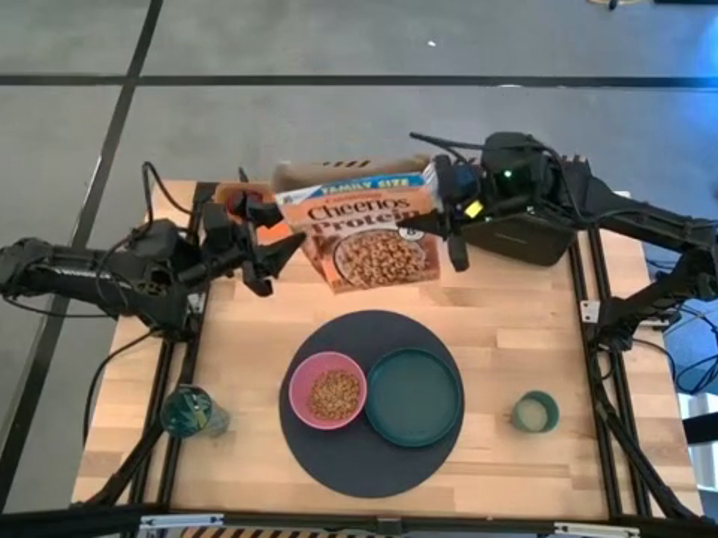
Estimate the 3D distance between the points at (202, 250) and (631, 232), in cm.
60.8
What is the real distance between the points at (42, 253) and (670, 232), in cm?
89.9
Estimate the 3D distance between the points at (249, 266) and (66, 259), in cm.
30.2
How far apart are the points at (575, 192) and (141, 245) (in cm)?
58.3
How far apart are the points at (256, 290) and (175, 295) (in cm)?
35.4
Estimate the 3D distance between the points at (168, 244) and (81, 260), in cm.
18.9
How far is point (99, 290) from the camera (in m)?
0.84
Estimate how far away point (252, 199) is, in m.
0.72
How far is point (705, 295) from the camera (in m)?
0.69
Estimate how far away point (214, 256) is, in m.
0.69
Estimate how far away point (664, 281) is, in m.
0.78
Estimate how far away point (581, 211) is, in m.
0.62
